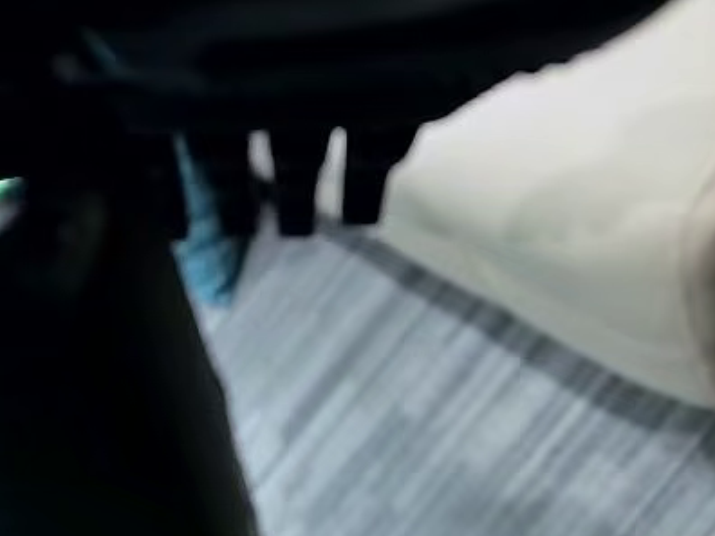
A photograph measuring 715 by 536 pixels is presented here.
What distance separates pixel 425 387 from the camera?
2.284 ft

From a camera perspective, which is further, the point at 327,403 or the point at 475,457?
the point at 327,403

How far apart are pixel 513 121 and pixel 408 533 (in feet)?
1.629

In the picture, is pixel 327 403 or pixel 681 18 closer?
pixel 681 18

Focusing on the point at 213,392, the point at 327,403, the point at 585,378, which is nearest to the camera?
the point at 213,392

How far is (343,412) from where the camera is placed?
2.437 feet

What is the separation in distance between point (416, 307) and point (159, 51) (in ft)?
2.341

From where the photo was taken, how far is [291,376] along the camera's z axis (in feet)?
2.679

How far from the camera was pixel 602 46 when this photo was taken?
63 millimetres

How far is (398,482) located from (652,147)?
20.17 inches

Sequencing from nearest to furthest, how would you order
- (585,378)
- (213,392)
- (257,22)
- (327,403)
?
(257,22), (213,392), (585,378), (327,403)

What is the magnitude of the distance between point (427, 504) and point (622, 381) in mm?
242

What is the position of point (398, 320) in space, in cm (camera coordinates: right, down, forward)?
(5.3, 7.0, 76.0)

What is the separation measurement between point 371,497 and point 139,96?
681 mm

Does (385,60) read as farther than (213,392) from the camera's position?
No

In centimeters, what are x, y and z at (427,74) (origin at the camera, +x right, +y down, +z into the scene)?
(0.8, -2.2, 6.1)

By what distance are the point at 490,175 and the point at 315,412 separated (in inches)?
21.28

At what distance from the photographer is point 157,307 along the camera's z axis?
68 millimetres

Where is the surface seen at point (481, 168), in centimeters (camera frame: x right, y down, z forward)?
(6.8, -5.6, 31.2)

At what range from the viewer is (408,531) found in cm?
63.2

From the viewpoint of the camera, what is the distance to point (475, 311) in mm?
704

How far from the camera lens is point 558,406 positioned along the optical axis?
1.992 feet

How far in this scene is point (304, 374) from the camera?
806 millimetres
